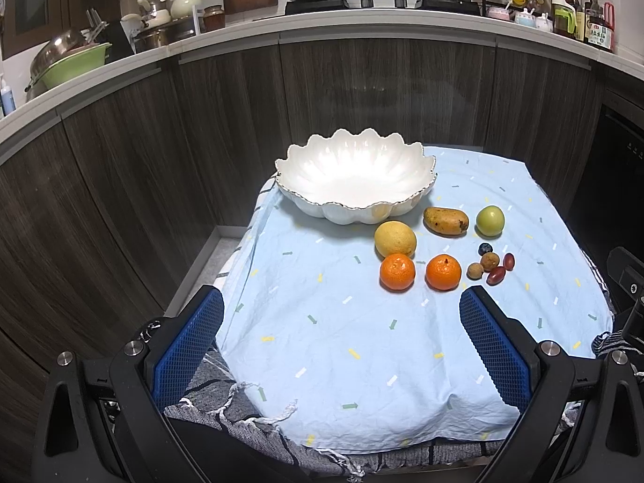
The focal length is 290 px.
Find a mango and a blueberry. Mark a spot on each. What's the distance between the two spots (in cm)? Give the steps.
Mango: at (446, 220), depth: about 41.2 cm
Blueberry: at (486, 248), depth: about 38.1 cm
Gap across the image: about 6.8 cm
Depth gap = 41.2 - 38.1 = 3.1 cm
Distance = sqrt(gap across the image^2 + depth gap^2) = sqrt(6.8^2 + 3.1^2) = 7.5 cm
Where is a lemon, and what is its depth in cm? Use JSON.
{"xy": [394, 239], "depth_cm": 36.8}
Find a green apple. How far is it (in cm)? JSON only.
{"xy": [490, 220], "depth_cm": 39.7}
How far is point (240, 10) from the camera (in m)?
1.03
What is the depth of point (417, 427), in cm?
20.7
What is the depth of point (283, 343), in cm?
29.2
